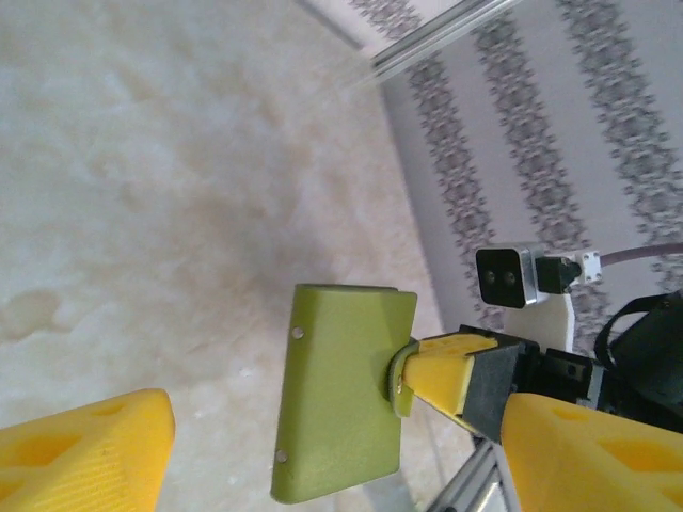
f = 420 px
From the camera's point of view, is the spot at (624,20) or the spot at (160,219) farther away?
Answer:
My answer is the spot at (624,20).
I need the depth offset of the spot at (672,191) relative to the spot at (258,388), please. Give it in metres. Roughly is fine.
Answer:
Around 0.24 meters, I think.
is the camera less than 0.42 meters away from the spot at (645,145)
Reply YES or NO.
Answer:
NO.
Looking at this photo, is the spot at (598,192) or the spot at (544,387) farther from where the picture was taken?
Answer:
The spot at (598,192) is further away.
